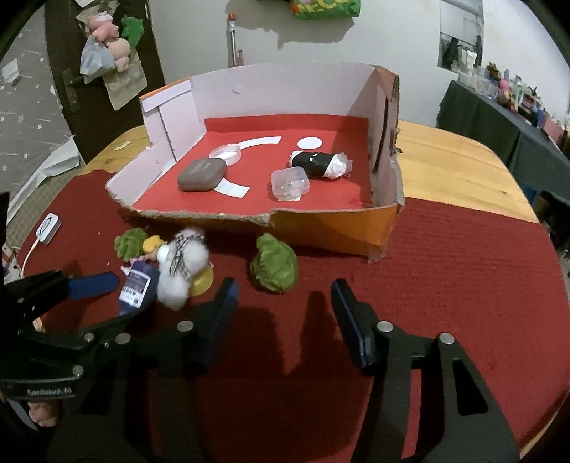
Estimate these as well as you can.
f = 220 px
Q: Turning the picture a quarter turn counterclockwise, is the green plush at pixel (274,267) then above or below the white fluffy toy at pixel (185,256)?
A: above
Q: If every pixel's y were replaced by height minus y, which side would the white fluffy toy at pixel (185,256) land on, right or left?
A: left
